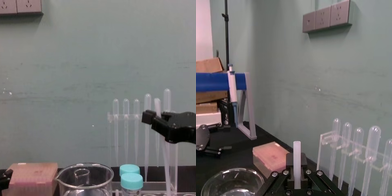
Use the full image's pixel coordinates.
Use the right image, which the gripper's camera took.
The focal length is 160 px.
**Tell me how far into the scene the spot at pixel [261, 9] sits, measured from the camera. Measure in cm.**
119.0 cm

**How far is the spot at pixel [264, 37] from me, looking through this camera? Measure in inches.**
47.0 in

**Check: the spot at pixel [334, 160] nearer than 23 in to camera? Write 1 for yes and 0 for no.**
1

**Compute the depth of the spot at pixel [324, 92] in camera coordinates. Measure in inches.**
32.1 in

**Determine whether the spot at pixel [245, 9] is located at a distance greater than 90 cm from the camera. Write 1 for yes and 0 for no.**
1

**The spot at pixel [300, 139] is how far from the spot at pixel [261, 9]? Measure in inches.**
38.6 in

